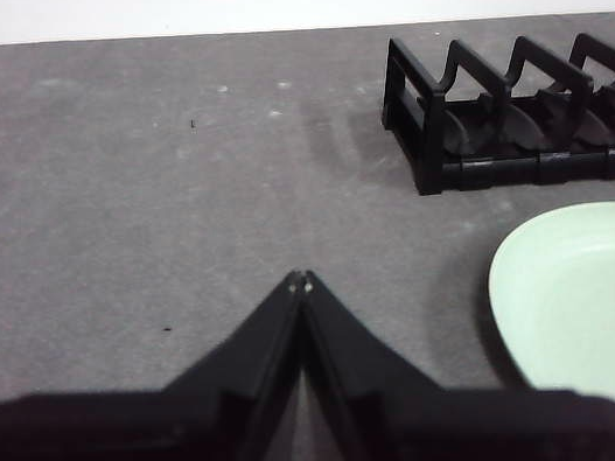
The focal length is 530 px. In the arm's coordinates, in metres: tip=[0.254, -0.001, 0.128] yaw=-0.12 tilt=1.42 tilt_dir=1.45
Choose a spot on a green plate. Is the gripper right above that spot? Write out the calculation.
Green plate: pixel (589, 309)
Spot straight below the gripper: below the picture
Error right in the picture ≈ 0.152 m
Error up in the picture ≈ 0.108 m
Picture right, in the arm's axes = (cos(yaw), sin(yaw)) = (cos(-0.12), sin(-0.12)) = (0.993, -0.120)
Picture up, in the arm's axes = (-sin(yaw), cos(yaw)) = (0.120, 0.993)
Move = error right × picture right + error up × picture up = 0.152 × (0.993, -0.120) + 0.108 × (0.120, 0.993) = (0.164, 0.089) m
Target = tip + move = (0.254, -0.001) + (0.164, 0.089) = (0.418, 0.088) m
Distance to move = √(0.164² + 0.089²) = 0.187 m
Lined up (within 0.02 m)? 0.187 ≥ 0.02, so no
